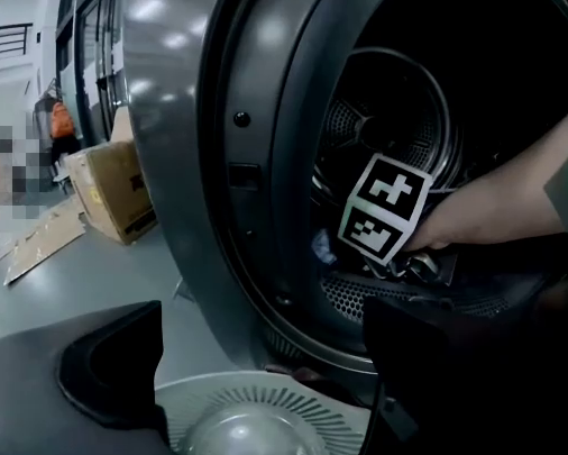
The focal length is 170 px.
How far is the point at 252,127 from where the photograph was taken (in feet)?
0.239

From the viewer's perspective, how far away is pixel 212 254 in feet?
0.386

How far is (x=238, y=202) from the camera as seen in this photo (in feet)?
0.319

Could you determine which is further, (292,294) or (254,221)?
(292,294)

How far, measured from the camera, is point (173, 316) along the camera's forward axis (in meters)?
0.425

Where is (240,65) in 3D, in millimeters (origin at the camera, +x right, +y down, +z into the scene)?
(-17, -72, 56)

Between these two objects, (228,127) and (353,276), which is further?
(353,276)

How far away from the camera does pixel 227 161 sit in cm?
8.3

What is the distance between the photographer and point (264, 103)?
0.066 m

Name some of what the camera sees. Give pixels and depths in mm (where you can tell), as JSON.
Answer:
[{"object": "white ribbed basket", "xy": [258, 439]}, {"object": "cardboard box", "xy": [110, 190], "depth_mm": 497}]

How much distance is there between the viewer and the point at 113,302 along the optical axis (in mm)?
397

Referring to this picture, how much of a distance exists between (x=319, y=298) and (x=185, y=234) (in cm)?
12.2

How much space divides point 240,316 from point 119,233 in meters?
0.833

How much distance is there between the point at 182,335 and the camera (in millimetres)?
386

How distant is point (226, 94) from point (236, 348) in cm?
33.3

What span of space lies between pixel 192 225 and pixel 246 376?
6.39 inches

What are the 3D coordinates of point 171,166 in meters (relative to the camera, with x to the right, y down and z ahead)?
(-0.067, -0.036, 0.084)

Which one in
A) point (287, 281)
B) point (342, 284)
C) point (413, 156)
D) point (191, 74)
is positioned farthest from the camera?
point (413, 156)
